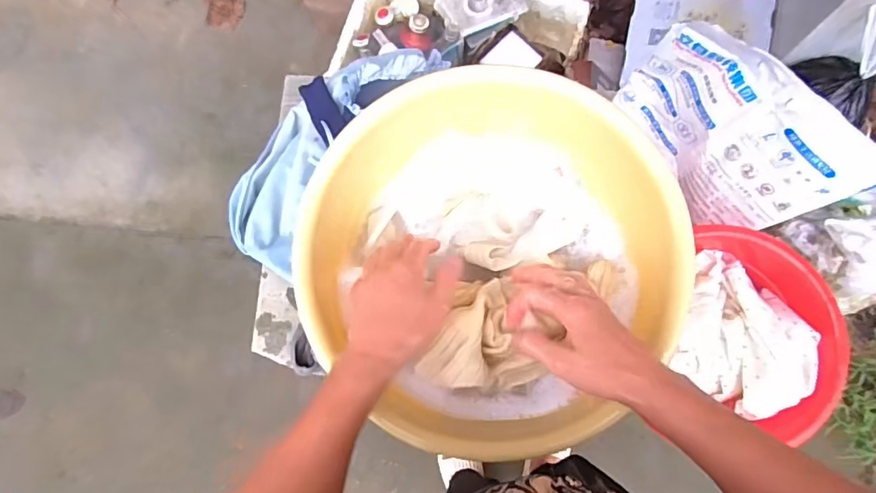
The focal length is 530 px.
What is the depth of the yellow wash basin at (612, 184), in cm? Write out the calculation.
Endpoints: (292, 263), (692, 263)
True size ≈ 41.9 cm
Size in pixels = 692 - 292 = 400 px
Depth = focal length × true size / size in pixels = 530 × 41.9 / 400 = 55.5 cm
